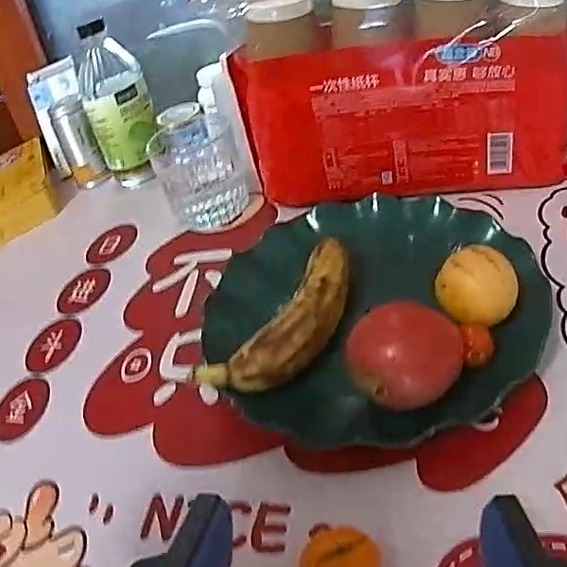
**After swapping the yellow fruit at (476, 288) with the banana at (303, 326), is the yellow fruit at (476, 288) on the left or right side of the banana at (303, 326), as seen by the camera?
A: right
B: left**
B

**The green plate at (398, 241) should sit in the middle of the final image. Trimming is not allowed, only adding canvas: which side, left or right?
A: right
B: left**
A

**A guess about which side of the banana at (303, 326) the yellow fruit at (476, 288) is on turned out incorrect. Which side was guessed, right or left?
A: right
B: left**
B

